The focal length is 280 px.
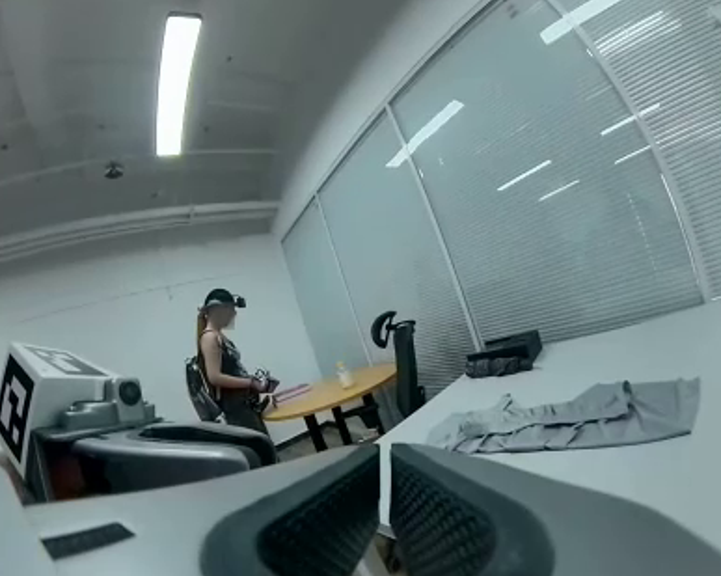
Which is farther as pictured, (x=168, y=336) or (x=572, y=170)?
(x=168, y=336)

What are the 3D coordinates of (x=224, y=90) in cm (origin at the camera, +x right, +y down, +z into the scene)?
(-129.7, -182.8, 223.7)

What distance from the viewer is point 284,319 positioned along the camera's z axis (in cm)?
301.8

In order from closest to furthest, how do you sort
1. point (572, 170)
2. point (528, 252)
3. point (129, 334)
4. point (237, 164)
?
point (572, 170) → point (528, 252) → point (129, 334) → point (237, 164)

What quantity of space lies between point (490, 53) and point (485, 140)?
0.445m

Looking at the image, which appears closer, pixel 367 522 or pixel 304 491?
pixel 304 491

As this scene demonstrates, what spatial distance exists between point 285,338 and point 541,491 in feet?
10.016

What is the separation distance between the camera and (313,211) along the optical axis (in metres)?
2.506

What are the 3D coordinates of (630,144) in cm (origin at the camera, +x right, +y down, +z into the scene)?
(96.1, -54.0, 69.4)

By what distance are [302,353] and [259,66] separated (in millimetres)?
2829

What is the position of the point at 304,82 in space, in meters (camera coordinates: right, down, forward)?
(-0.554, -1.900, 2.308)

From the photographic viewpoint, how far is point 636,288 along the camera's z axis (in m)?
0.766

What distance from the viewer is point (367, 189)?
1.887 metres

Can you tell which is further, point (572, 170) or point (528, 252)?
point (528, 252)

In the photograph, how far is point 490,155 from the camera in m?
1.165

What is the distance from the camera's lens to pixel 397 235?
175.0 cm

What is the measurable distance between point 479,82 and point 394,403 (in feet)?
7.020

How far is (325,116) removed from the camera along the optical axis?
6.977 ft

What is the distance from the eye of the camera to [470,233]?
133.4 centimetres

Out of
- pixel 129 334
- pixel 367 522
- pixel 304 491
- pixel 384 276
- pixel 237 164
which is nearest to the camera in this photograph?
pixel 304 491

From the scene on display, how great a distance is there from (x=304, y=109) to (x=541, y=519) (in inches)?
114.81

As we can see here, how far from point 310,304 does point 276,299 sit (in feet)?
1.501

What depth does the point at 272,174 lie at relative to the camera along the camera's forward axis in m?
3.063
